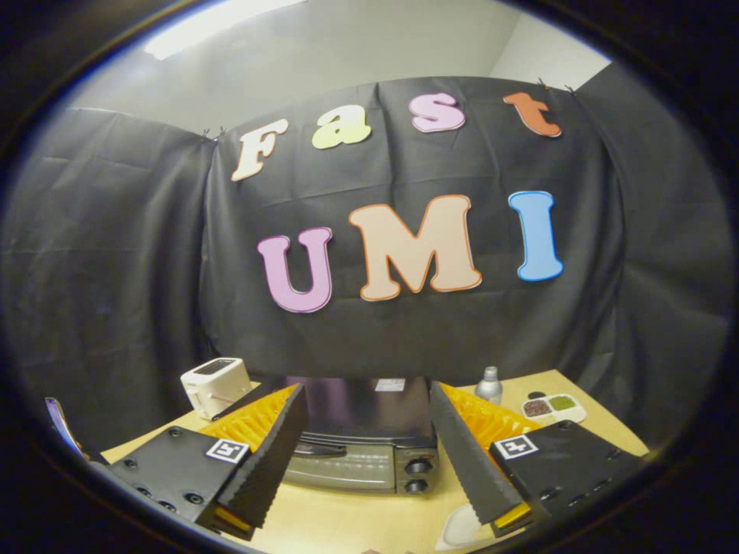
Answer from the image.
- larger camera distance the surface at (219,271) or the surface at (523,153): the surface at (219,271)
- the surface at (347,455) camera range: 235 millimetres
- sensor-to-surface at (516,420) distance: 79 millimetres
- the surface at (393,278) observed depth: 712 millimetres
- more remote of the surface at (162,317) and the surface at (241,432): the surface at (162,317)
